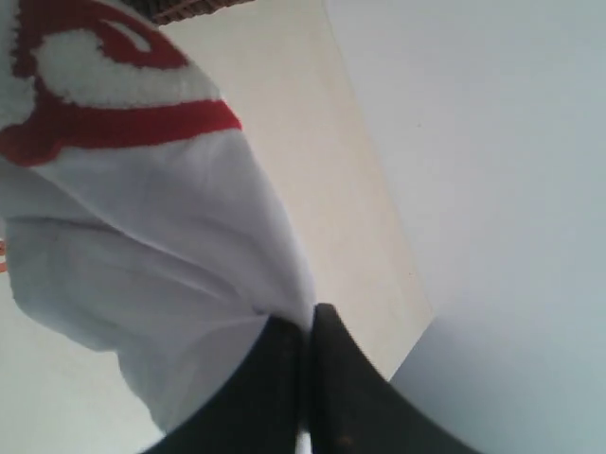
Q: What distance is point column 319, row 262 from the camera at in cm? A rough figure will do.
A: 58
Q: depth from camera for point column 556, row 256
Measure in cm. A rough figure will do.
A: 54
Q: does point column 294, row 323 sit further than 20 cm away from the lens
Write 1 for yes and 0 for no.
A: 0
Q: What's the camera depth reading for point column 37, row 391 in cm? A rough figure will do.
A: 37
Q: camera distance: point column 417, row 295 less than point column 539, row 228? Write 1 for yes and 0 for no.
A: 0
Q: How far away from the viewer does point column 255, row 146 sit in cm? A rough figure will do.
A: 50
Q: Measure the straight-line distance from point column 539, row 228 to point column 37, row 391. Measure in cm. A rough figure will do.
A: 52
